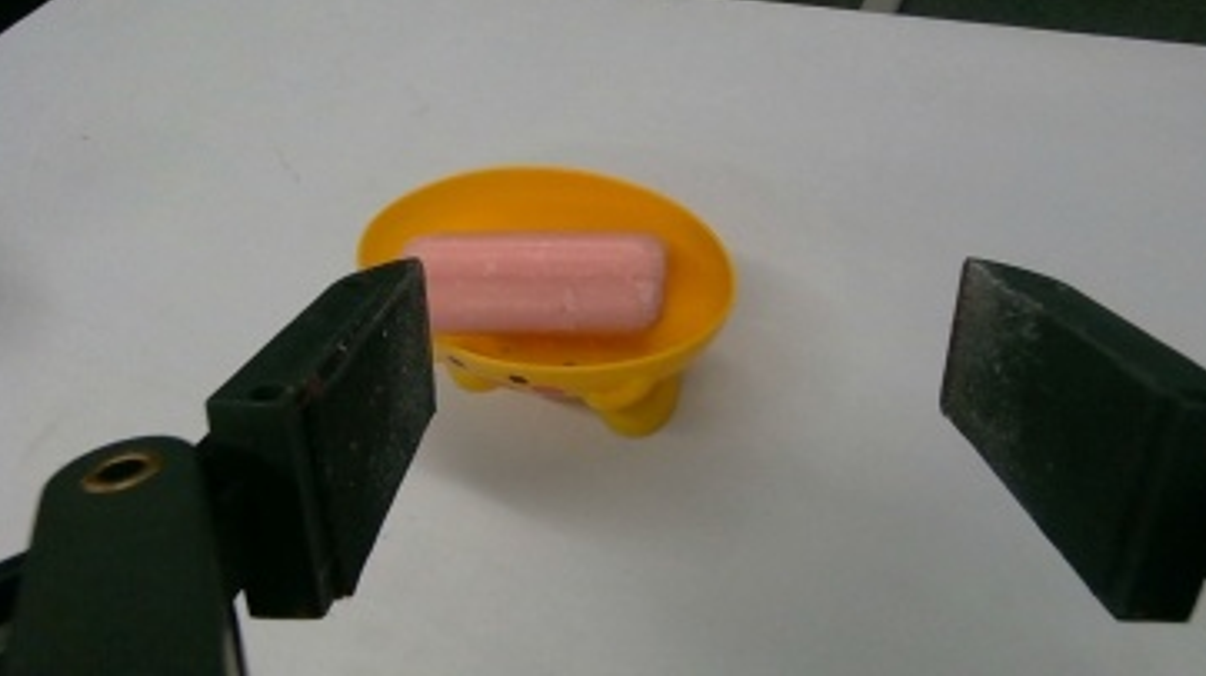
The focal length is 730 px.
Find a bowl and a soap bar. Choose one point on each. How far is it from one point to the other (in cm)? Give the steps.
Bowl: at (707, 304), depth: about 21.5 cm
Soap bar: at (538, 284), depth: about 19.8 cm
Difference across the image: about 4.9 cm
Depth difference = 21.5 - 19.8 = 1.7 cm
Straight-line distance = sqrt(difference across the image^2 + depth difference^2) = sqrt(4.9^2 + 1.7^2) = 5.2 cm
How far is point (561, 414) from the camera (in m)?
0.254
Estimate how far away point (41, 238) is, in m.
0.362
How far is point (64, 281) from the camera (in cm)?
33.9
